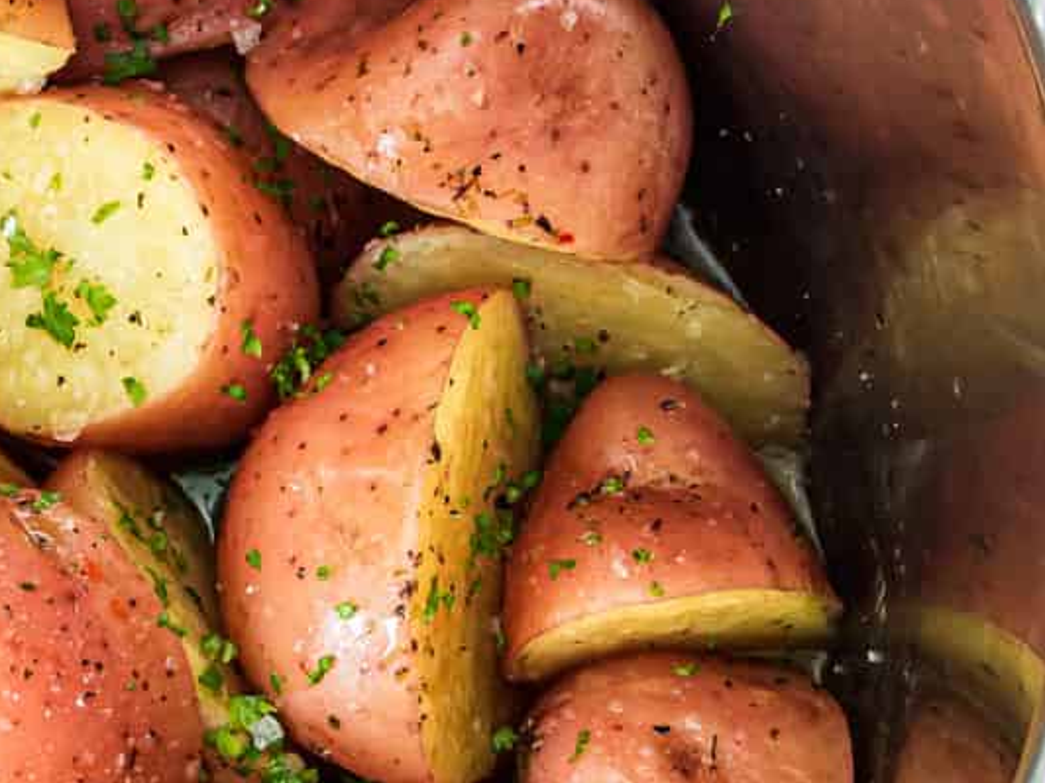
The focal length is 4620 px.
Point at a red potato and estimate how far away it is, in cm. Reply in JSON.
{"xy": [387, 540], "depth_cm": 52.4}
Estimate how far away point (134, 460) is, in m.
0.561
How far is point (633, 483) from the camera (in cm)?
53.4
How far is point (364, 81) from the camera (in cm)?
53.8
